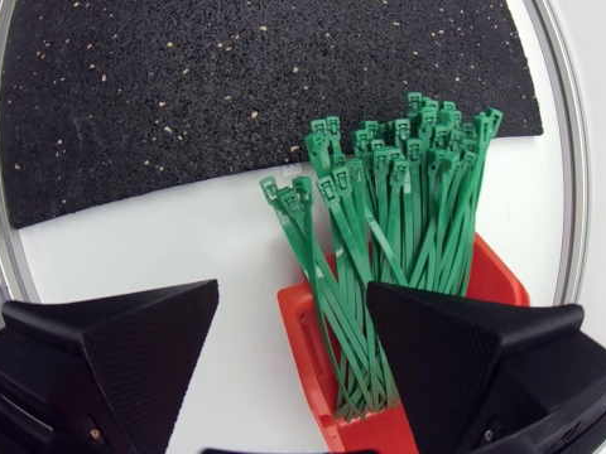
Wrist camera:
[INFO] distance from camera to the spot at pixel (244,30) (centimeters): 17.7
[INFO] the spot at pixel (374,401) camera depth (centimeters): 23.0
[INFO] camera-to-spot at pixel (364,92) distance (centimeters): 20.3
